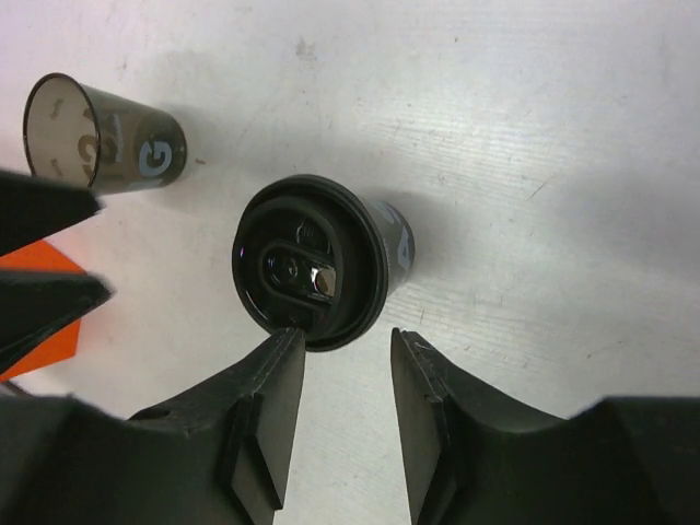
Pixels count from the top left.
With the coffee at pixel [317, 263] as the reference, the lidless cup at pixel [104, 131] lies to the left in the picture.
Toward the lidless cup at pixel [104, 131], the coffee at pixel [317, 263] must move in the image in this vertical direction: up.
